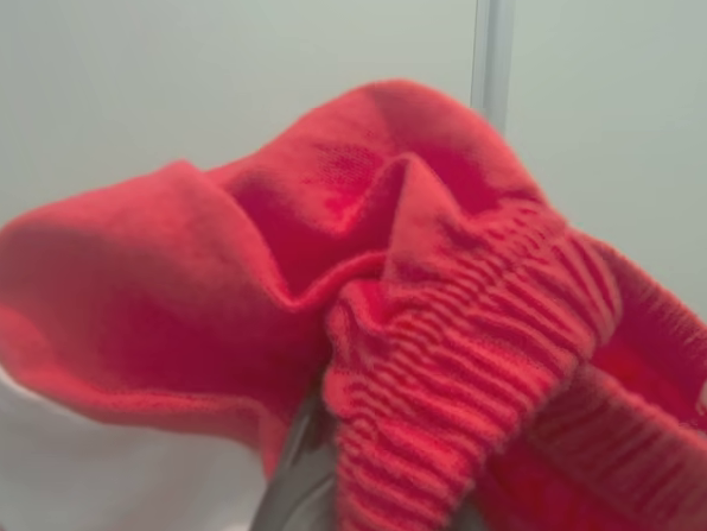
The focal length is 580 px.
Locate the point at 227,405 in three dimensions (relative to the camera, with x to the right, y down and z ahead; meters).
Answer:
(-0.021, 0.023, 0.095)

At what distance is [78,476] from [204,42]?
2.092ft

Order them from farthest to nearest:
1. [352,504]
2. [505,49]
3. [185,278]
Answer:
[505,49]
[185,278]
[352,504]

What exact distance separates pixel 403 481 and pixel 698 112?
1317 millimetres

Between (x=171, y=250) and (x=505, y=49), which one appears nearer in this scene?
(x=171, y=250)

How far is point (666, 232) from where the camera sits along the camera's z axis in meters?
1.162

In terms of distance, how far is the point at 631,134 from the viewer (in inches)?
41.55

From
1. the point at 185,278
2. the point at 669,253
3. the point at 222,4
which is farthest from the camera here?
the point at 669,253

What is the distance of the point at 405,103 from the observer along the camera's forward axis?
0.342 feet

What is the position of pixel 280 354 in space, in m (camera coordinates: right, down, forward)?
(-0.012, 0.014, 0.094)

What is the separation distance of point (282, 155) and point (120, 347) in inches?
1.67

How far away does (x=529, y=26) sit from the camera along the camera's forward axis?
35.14 inches

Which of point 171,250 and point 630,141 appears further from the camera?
point 630,141

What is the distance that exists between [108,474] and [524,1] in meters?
0.935

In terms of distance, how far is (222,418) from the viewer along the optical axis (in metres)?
0.094

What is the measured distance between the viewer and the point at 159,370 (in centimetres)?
9.7

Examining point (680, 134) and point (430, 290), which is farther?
point (680, 134)

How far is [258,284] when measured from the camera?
0.091m

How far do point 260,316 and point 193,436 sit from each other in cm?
2.4

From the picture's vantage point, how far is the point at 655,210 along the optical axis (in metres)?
1.133

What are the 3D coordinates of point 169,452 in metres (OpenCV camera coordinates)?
(-0.031, 0.031, 0.095)

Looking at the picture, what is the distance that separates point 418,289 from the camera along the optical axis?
8.2 cm

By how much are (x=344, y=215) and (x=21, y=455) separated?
70mm
